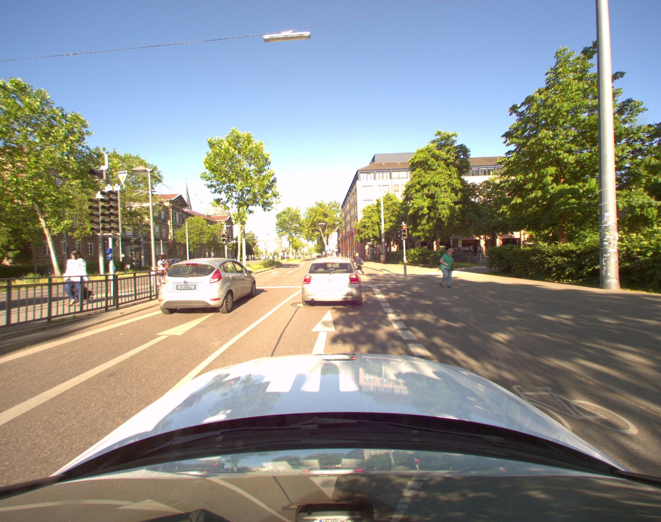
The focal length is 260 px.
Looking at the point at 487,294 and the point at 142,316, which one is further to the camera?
the point at 487,294

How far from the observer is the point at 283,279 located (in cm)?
1619

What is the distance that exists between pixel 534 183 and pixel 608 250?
4.05 m

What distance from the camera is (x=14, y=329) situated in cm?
494

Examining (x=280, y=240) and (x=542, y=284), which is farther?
(x=280, y=240)

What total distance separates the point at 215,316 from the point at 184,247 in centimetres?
7759

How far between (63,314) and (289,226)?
57.8 meters

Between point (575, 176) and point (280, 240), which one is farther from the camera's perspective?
point (280, 240)

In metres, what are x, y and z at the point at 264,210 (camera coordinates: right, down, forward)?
(-5.45, -4.11, 21.06)

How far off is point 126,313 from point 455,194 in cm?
2406

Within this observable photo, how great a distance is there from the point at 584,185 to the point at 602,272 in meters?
3.91

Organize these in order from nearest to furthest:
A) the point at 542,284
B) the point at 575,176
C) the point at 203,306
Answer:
the point at 203,306 → the point at 542,284 → the point at 575,176

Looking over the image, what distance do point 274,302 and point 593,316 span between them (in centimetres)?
778

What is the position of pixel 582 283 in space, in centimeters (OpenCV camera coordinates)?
(930, 80, 948)

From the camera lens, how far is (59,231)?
17486 millimetres

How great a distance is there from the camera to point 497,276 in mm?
12965

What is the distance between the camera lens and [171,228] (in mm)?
67543

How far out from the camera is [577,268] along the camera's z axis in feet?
32.7

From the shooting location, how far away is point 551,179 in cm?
1166

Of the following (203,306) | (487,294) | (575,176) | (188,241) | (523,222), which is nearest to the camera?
(203,306)

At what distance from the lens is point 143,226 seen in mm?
38453

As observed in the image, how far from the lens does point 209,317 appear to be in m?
6.39

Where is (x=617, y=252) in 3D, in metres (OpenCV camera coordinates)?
(9.56, -0.29, 8.56)
